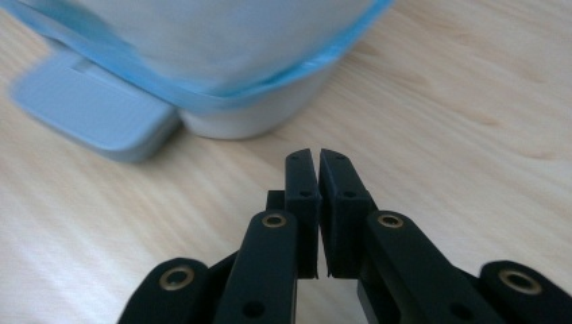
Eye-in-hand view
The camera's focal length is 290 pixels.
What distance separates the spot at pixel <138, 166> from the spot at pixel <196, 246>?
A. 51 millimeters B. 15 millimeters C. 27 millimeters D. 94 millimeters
A. 51 millimeters
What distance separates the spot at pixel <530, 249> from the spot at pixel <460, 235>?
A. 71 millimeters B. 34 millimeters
B. 34 millimeters
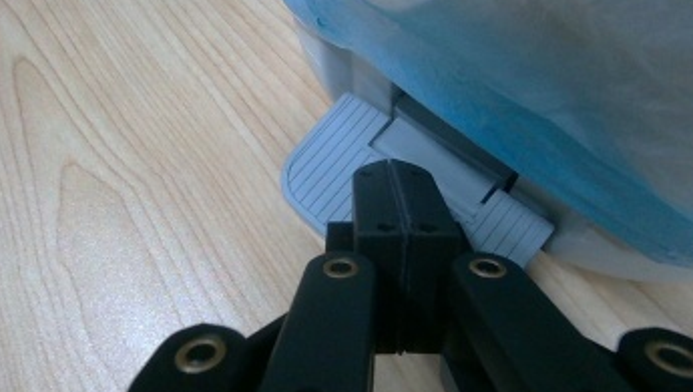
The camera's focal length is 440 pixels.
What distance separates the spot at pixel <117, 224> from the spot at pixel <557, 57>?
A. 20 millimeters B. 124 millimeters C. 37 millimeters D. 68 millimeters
B. 124 millimeters
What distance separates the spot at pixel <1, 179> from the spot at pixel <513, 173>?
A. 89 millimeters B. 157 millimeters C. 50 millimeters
B. 157 millimeters
